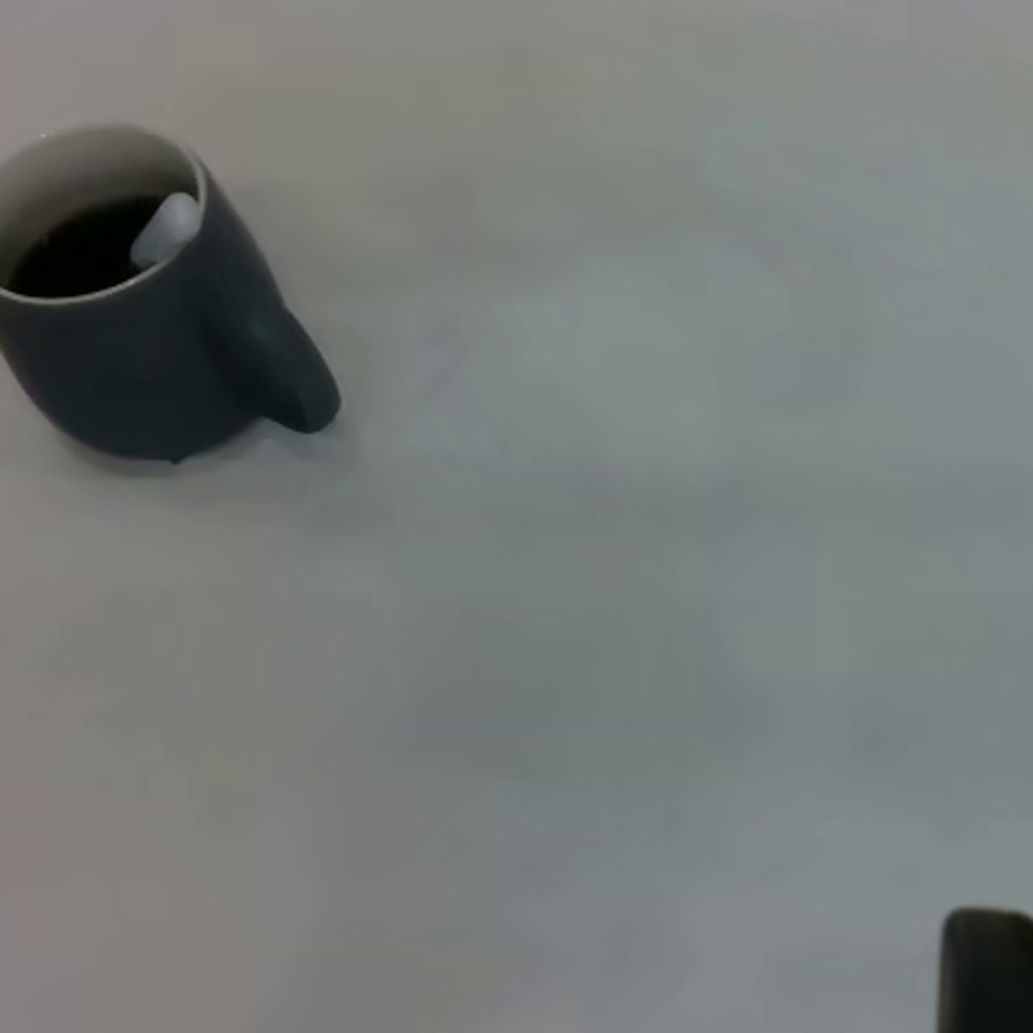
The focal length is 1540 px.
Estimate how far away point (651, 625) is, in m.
0.535
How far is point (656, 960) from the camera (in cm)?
47.8
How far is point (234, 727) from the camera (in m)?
0.515
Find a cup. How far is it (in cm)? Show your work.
Position in the image: (161, 364)
Edge pixels: (17, 379), (252, 242)
Apparent size = √((252 - 17)² + (379 - 242)²) = 272 px
Actual size ≈ 9.2 cm
Distance from the camera = focal length · actual size / apparent size = 1540 · 9.2 / 272 = 52.1 cm
